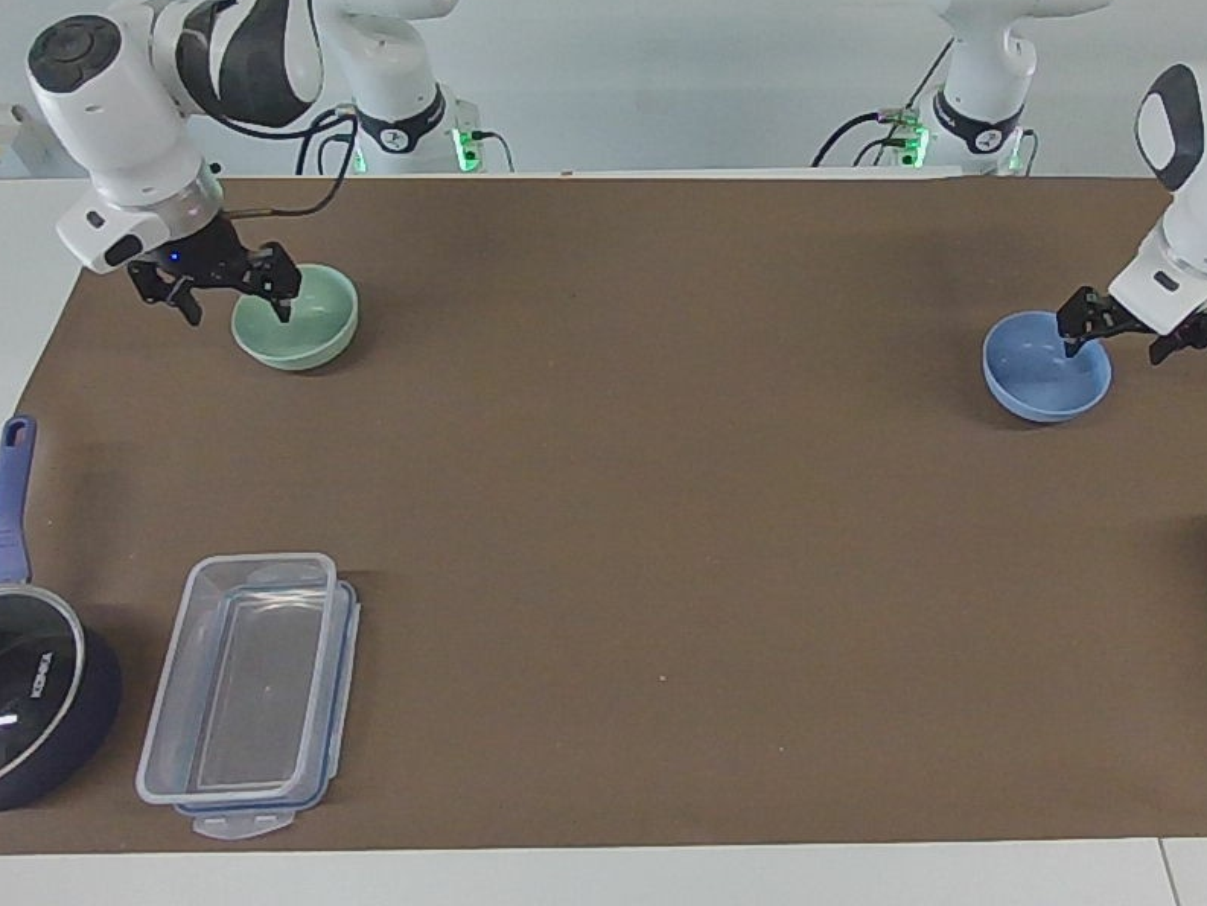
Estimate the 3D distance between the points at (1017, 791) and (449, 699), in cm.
51.0
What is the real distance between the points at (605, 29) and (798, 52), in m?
0.381
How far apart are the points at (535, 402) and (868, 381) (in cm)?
37.8
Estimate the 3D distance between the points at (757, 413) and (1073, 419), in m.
0.346
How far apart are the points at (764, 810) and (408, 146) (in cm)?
95.7
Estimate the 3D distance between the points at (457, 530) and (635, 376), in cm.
25.9
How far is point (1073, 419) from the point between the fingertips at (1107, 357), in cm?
7.7
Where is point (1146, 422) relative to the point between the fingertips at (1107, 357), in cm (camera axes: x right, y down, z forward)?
5.9, 7.2, 3.3
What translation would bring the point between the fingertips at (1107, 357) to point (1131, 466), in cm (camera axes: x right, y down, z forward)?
2.6, 11.8, 0.0
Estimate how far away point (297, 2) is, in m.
0.759
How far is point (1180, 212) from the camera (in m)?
0.788
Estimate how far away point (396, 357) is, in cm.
107.1
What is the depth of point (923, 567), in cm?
93.8
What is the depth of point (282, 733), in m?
0.825
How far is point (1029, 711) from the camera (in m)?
0.856
